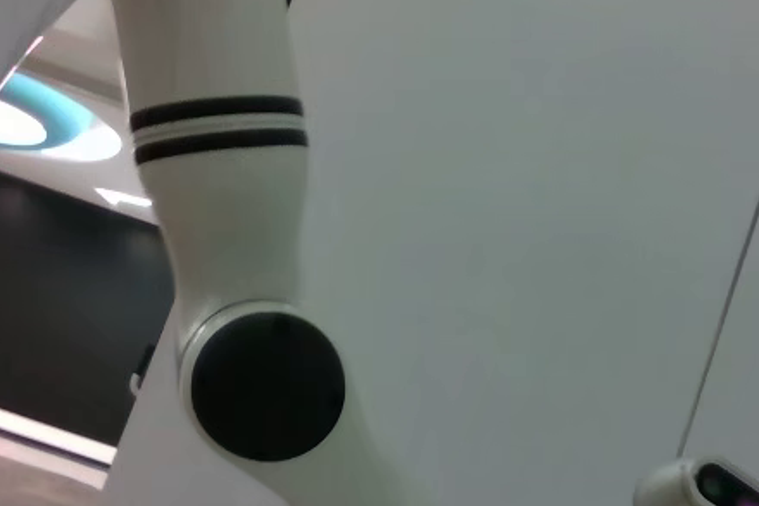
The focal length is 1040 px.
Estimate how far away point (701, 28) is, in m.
0.745
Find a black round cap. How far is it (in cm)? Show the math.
Pixel: (266, 373)
Edges: (192, 386), (344, 386)
Size in pixels = 344 - 192 = 152 px
Actual size ≈ 5.5 cm
Depth = focal length × actual size / size in pixels = 1040 × 5.5 / 152 = 37.6 cm
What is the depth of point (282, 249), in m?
0.406
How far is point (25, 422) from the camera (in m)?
3.558
